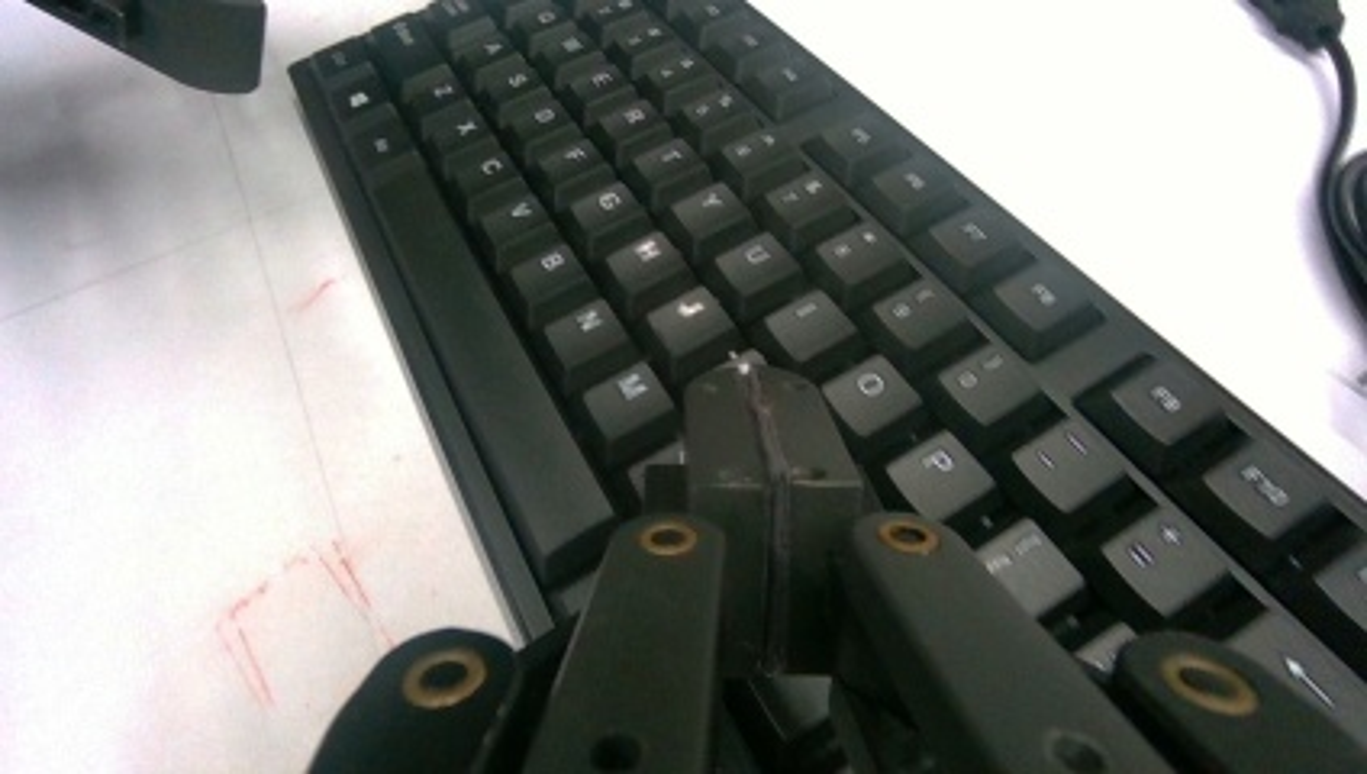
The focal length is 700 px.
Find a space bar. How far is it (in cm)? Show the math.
Location: (556, 507)
Endpoints: (450, 385), (520, 350)
Span in the image = √((520 − 450)² + (385 − 350)²) = 78 px
Physical span ≈ 1.5 cm
Depth = focal length × physical span ÷ span in the image = 700 × 1.5 ÷ 78 = 13.5 cm
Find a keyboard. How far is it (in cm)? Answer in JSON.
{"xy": [643, 204], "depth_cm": 16.6}
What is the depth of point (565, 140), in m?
0.176
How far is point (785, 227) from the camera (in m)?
0.152
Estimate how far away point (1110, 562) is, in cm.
10.7
